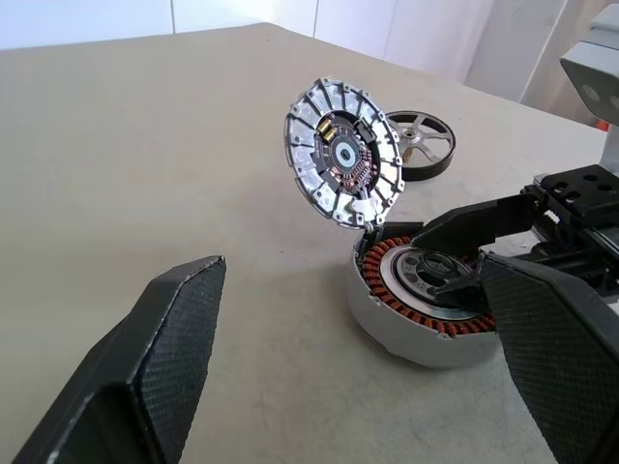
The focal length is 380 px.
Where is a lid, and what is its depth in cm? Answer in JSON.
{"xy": [340, 140], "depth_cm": 20.8}
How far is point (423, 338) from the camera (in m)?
0.174
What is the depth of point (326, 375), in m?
0.177
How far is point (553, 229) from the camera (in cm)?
19.4
